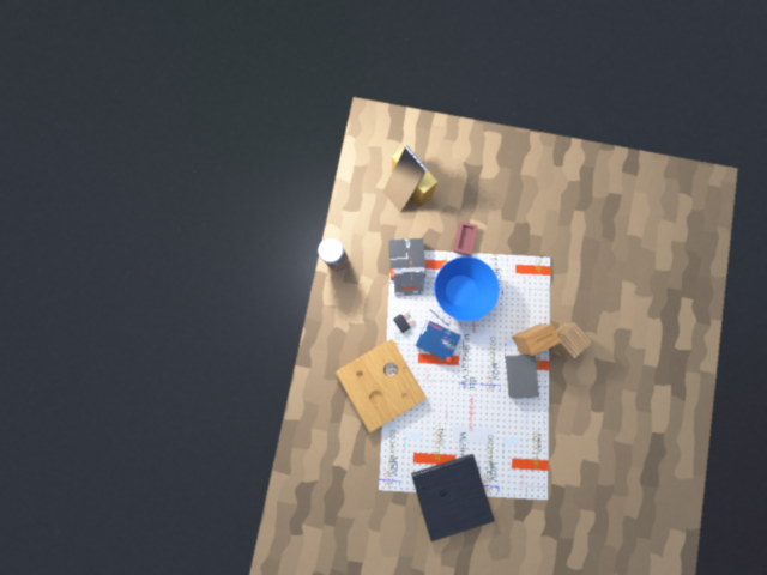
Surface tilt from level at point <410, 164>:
69°
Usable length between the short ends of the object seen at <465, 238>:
0.060 meters
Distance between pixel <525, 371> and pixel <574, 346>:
0.120 meters
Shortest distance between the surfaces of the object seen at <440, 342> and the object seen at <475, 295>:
0.040 meters
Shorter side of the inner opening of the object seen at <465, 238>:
0.028 meters
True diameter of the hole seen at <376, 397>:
0.032 meters
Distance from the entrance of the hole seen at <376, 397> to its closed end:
0.008 meters
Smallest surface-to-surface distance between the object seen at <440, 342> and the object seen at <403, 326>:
0.024 meters
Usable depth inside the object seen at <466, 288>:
0.058 meters
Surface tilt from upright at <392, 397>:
90°
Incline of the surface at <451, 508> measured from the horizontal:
0°
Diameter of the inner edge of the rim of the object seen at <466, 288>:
0.143 meters
